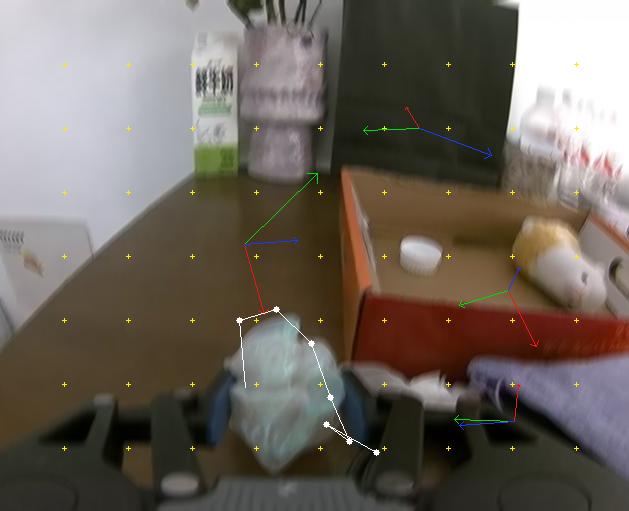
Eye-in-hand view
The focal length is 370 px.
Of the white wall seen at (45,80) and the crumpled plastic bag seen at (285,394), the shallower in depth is the crumpled plastic bag.
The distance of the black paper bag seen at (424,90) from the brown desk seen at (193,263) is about 38.8 cm.
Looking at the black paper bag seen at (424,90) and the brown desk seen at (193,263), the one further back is the black paper bag.
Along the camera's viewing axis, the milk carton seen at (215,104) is 52.3 cm out.
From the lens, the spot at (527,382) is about 15.2 cm away.
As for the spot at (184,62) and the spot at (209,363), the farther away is the spot at (184,62).
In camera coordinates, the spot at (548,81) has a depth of 51.5 cm.
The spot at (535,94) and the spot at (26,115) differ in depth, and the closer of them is the spot at (535,94).
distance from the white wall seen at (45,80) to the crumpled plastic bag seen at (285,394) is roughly 89.0 cm
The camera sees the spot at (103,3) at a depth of 51.9 cm.
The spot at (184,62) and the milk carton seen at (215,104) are 16.2 cm apart.
